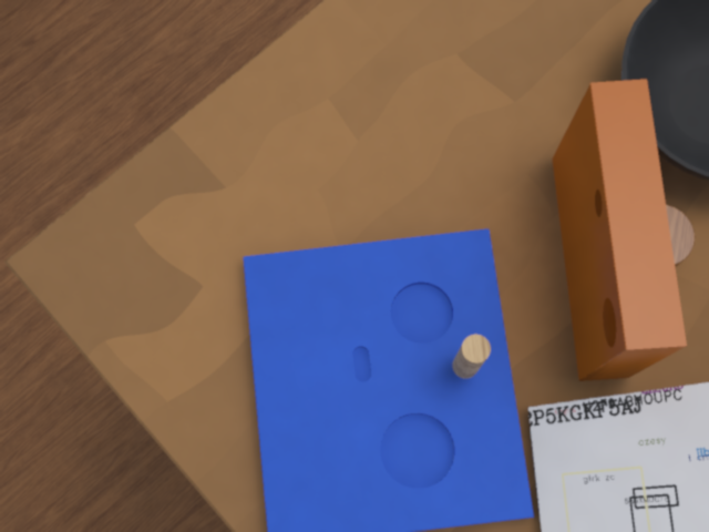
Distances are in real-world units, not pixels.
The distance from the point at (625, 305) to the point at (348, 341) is 19.6 cm.
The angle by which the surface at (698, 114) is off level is 0°.
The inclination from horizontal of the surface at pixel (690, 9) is 57°.
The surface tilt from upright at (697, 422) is 52°.
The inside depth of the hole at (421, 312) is 0.6 cm.
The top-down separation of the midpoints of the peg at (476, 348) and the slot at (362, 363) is 7.0 cm.
